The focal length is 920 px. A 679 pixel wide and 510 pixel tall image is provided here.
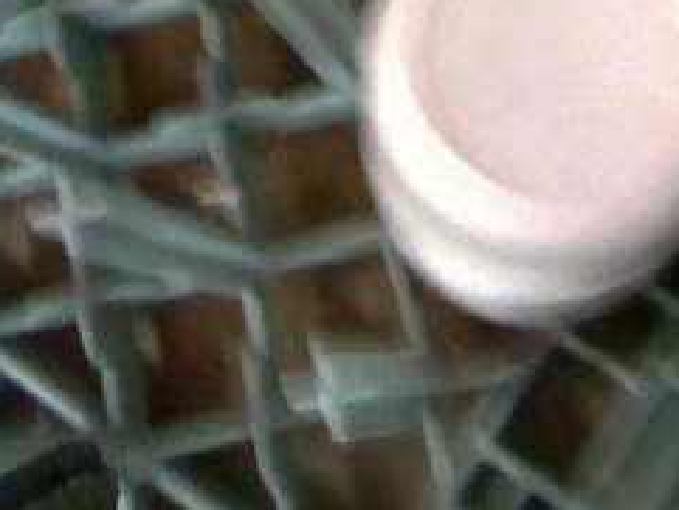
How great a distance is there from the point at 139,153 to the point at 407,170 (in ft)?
0.41

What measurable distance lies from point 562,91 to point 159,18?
0.15 m

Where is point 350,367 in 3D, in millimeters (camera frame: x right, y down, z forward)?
(4, 27, 230)

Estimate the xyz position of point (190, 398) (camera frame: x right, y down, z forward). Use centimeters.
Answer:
(-3.5, 3.5, 24.4)

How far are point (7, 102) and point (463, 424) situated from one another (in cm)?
12.4

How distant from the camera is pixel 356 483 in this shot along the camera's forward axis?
229mm

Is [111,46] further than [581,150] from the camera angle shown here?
Yes

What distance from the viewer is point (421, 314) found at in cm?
22.6

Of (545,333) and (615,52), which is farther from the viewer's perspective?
(545,333)

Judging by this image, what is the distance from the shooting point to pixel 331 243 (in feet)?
0.77

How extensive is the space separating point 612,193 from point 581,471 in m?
0.10

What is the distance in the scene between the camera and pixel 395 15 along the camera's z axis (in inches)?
5.43

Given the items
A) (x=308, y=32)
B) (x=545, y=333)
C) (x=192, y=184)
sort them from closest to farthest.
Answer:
(x=308, y=32) → (x=545, y=333) → (x=192, y=184)

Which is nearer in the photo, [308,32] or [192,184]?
[308,32]

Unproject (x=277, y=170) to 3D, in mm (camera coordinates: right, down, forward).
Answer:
(-15, -22, 244)

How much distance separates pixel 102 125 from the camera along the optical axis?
0.26 meters

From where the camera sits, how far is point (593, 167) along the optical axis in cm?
13.0

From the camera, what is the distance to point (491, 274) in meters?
0.16

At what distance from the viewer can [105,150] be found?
0.810ft

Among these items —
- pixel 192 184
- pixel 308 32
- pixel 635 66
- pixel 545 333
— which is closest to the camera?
pixel 635 66

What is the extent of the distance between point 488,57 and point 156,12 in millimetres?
141

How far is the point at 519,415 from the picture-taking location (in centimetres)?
21.9

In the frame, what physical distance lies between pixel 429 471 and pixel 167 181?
10.2 centimetres
